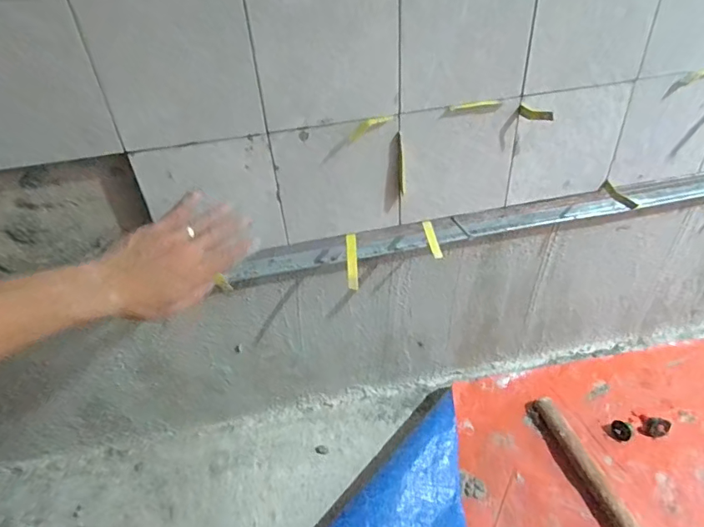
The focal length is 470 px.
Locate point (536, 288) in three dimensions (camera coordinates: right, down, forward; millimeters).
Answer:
(316, 43, 795)

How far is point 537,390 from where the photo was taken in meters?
0.859

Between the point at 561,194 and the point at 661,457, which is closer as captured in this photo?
the point at 561,194

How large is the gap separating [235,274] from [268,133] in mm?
212

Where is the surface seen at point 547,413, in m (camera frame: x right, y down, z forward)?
(0.338, 0.259, 0.804)

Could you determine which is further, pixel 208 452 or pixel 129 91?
pixel 208 452

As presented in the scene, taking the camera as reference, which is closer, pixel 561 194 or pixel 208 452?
pixel 561 194

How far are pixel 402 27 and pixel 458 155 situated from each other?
0.172 metres

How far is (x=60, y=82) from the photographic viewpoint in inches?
17.87

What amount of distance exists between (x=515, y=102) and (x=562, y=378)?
1.849 feet

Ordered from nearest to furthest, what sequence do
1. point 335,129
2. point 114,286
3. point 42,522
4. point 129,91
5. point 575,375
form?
point 114,286, point 129,91, point 335,129, point 42,522, point 575,375

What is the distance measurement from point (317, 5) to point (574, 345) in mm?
770

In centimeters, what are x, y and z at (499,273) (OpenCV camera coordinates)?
(23.7, 1.5, 75.0)

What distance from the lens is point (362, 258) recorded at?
0.669 m

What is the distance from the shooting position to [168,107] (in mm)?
480

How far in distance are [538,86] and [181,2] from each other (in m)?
0.396

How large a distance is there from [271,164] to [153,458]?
0.586 metres

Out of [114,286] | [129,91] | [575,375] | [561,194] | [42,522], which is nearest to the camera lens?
[114,286]

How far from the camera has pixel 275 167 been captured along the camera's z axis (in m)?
0.535

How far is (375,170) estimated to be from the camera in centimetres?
56.8

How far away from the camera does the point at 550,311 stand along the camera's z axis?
843 mm

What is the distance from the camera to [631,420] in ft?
2.639

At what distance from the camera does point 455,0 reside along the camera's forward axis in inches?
18.60
